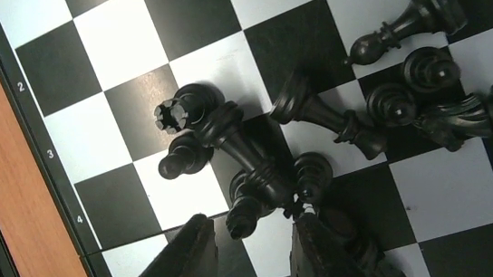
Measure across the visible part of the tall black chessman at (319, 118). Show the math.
True size ≈ 3.8 cm
Edge pixels: (281, 91), (374, 158)
Size in the image = √((374 − 281)² + (158 − 91)²) = 115 px
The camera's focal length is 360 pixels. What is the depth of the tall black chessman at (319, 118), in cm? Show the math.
Distance from the camera = focal length × true size ÷ size in the image = 360 × 3.8 ÷ 115 = 11.9 cm
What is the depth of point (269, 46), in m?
0.13
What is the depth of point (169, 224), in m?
0.15
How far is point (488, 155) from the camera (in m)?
0.12
